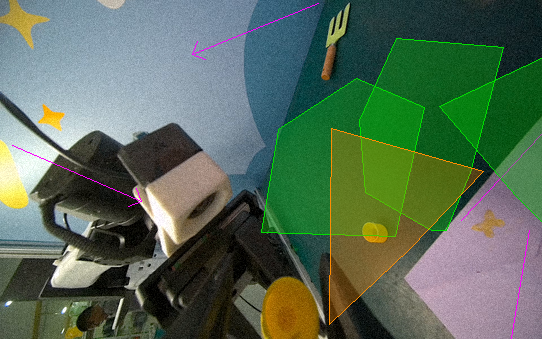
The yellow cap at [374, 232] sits 24.7 centimetres from the gripper's fingertips.
